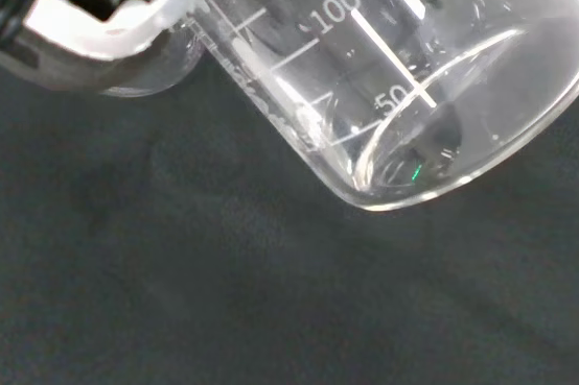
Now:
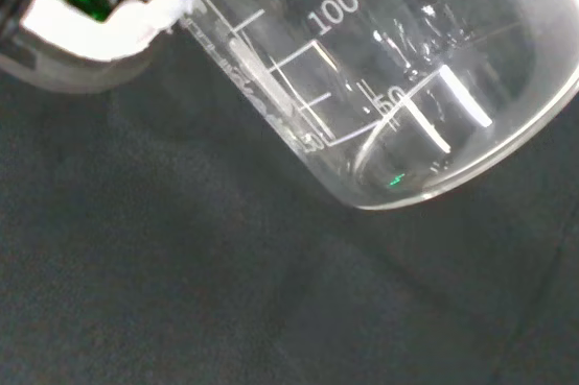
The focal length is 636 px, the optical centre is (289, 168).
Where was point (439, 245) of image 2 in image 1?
[558, 291]
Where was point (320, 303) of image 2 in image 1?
[415, 370]
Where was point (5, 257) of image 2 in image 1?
[48, 333]
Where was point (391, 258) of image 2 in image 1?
[498, 310]
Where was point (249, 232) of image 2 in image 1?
[316, 288]
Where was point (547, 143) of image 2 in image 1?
out of view
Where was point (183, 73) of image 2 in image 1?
[224, 124]
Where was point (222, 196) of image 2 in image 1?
[280, 250]
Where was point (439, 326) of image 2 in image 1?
out of view
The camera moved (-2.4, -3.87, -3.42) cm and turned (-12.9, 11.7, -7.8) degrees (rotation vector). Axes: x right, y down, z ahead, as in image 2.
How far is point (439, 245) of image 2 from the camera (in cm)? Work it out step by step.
Same point in image 1: (558, 291)
Lens distortion: small
Without the rotation = (558, 291) rotated by (12.9, -11.7, 7.8) degrees = (403, 167)
Parallax in y = 167 - 245 = -78 px
Pixels from centre = 167 - 168 = -1 px
Depth = (focal length * move down - pixels from centre * move ahead) / parallax = (636 * (-3.87) - (-1) * (-3.42)) / (-78) = (-2461.32 - 3.42) / (-78) = -2464.74 / (-78) = 31.6 cm
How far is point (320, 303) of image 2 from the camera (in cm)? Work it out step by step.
Same point in image 1: (415, 370)
Lens distortion: small
Without the rotation = (415, 370) rotated by (12.9, -11.7, 7.8) degrees = (263, 224)
Parallax in y = 224 - 303 = -79 px
Pixels from centre = 224 - 168 = 56 px
Depth = (focal length * move down - pixels from centre * move ahead) / parallax = (636 * (-3.87) - 56 * (-3.42)) / (-79) = (-2461.32 - (-191.52)) / (-79) = -2269.8 / (-79) = 28.7 cm
